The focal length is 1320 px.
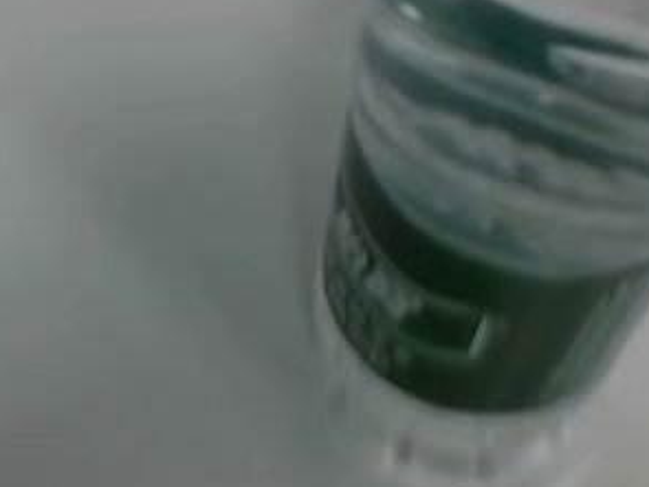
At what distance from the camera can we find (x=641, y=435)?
281 millimetres

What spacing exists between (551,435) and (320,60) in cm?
10.5

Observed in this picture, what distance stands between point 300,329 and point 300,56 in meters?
0.073

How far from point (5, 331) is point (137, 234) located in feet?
0.119

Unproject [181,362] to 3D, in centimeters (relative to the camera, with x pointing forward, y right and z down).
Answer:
(27.5, -3.0, 2.5)

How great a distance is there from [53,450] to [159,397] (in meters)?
0.024

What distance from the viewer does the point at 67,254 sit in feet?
0.930

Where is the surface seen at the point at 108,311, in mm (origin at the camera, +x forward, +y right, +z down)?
(278, -46, 15)

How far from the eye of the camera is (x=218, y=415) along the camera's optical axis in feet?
0.885

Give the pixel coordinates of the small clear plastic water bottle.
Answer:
(540, 131)

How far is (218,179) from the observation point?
0.979ft

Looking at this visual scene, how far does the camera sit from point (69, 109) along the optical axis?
30.3 centimetres

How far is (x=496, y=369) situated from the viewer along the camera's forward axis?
0.225 m

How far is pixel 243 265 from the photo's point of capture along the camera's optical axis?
0.945ft

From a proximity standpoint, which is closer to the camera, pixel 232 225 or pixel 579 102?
pixel 579 102

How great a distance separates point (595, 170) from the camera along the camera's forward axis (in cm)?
18.2

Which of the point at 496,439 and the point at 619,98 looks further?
the point at 496,439
